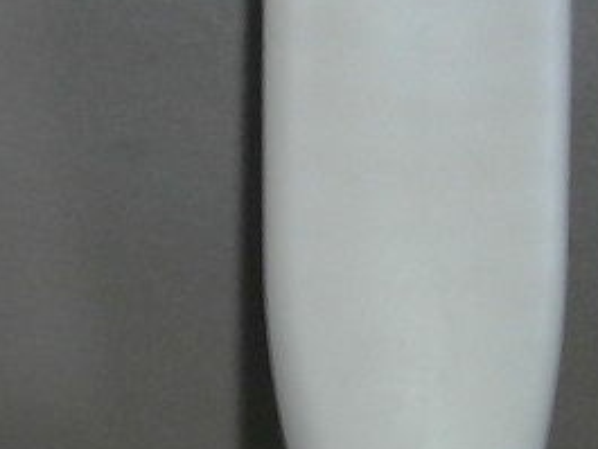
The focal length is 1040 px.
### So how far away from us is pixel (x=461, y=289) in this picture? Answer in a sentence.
Along the camera's viewing axis, pixel (x=461, y=289) is 0.141 m out.

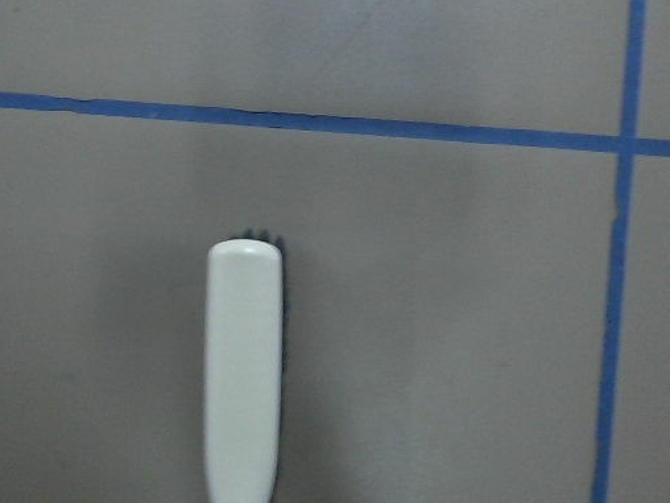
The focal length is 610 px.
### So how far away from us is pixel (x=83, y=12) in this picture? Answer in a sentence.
Along the camera's viewing axis, pixel (x=83, y=12) is 0.379 m out.

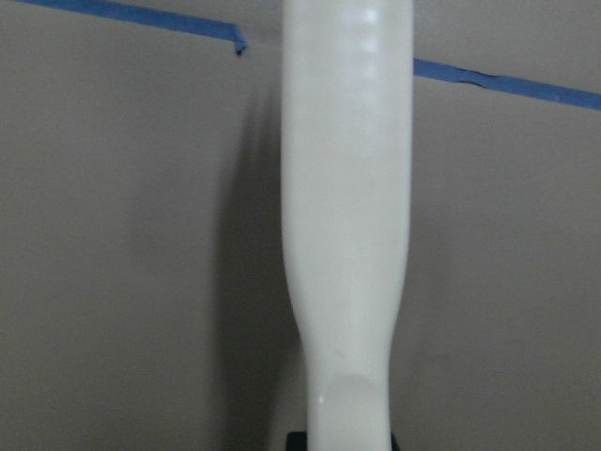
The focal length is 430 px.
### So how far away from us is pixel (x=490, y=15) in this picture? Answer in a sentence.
Along the camera's viewing axis, pixel (x=490, y=15) is 0.267 m out.

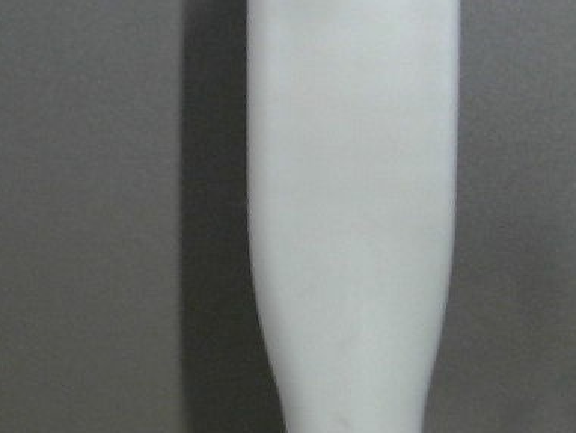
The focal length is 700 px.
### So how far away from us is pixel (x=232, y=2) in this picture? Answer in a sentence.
Along the camera's viewing axis, pixel (x=232, y=2) is 0.189 m out.

